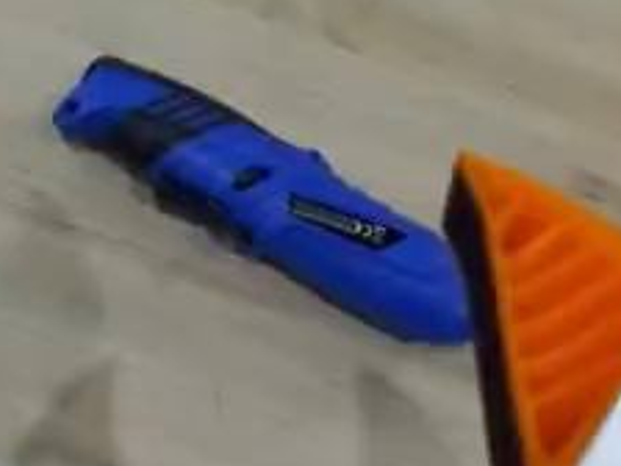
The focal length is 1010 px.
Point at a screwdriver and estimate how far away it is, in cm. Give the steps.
Position in the image: (264, 201)
Edges: (245, 251), (304, 148)
Span in the image = sqrt((304 - 245)^2 + (251 - 148)^2) = 119 px
Physical span: about 5.2 cm
Distance = focal length * physical span / span in the image = 1010 * 5.2 / 119 = 44.1 cm
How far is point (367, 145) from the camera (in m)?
0.487
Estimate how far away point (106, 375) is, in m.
0.437
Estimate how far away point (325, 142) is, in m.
0.484
